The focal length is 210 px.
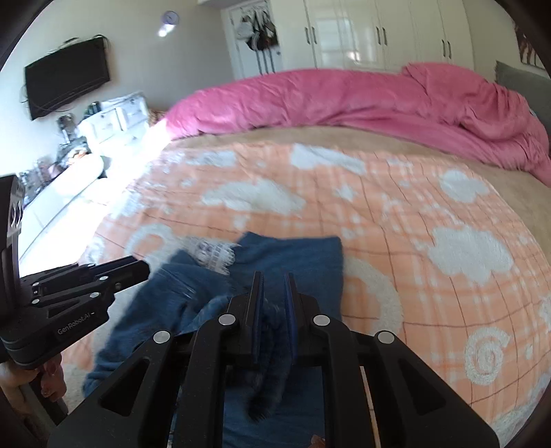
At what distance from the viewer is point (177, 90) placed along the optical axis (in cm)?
180.5

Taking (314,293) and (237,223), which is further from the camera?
(237,223)

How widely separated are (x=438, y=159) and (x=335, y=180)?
0.945ft

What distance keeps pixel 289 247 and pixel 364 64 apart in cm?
253.6

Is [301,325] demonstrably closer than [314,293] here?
Yes

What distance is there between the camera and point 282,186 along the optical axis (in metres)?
0.34

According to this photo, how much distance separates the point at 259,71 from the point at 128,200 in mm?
3172

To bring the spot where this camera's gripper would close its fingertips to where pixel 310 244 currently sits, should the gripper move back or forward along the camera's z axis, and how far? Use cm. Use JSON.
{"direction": "forward", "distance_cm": 7.1}

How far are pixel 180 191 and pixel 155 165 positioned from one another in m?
0.26

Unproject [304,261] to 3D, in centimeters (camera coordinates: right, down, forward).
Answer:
(2.8, 3.2, 18.9)

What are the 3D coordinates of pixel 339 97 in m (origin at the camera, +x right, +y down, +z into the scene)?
(0.201, -0.393, 0.537)

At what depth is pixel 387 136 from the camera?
0.49 meters

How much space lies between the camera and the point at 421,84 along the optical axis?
47.0 cm

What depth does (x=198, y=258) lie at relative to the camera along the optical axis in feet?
0.67

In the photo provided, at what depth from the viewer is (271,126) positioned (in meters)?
0.66

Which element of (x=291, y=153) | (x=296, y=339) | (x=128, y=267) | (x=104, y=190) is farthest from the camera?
(x=104, y=190)

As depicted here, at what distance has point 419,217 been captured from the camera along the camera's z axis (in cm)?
23.5

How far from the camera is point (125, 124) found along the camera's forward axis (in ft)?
3.71

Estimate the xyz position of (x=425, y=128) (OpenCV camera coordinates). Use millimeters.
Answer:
(414, -268, 421)

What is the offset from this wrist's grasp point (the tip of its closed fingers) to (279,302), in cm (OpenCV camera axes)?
(0.4, 2.2, 2.7)

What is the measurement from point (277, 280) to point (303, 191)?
17.5 cm

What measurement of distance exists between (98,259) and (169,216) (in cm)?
16.2

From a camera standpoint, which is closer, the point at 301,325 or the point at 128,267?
the point at 301,325

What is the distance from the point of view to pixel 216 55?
2.17 metres

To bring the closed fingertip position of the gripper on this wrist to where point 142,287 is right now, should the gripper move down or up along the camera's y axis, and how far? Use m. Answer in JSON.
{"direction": "down", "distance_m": 0.022}

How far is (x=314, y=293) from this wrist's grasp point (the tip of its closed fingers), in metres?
0.05

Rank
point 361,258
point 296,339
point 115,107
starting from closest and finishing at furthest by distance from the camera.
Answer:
point 296,339, point 361,258, point 115,107
